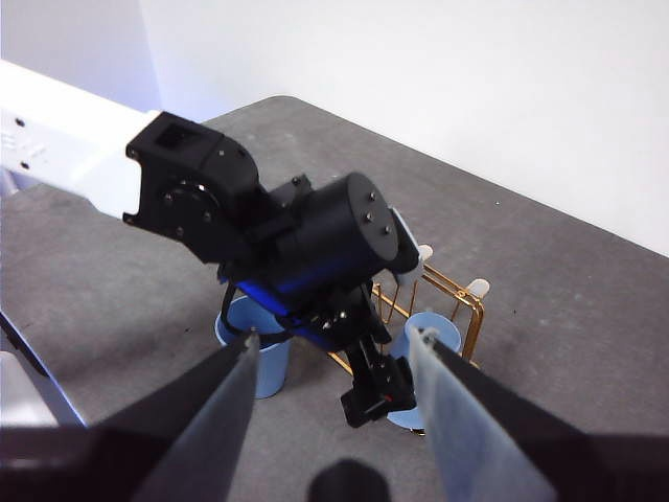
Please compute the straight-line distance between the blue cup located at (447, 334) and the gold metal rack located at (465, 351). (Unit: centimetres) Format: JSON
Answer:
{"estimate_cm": 5.7}
